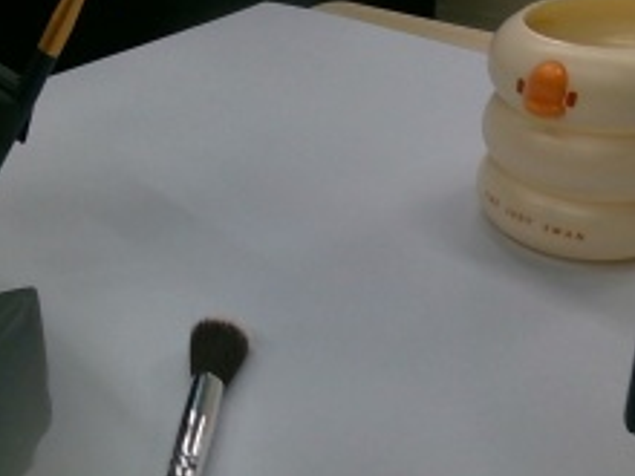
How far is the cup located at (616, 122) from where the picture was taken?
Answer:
I'd estimate 258 millimeters.
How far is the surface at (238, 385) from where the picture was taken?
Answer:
I'd estimate 254 millimeters.
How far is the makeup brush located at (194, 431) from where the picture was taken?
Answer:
I'd estimate 224 millimeters.
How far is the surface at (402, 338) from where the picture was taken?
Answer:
I'd estimate 271 millimeters.
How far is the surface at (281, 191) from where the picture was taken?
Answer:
I'd estimate 377 millimeters.
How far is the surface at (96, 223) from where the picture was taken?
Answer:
I'd estimate 363 millimeters.
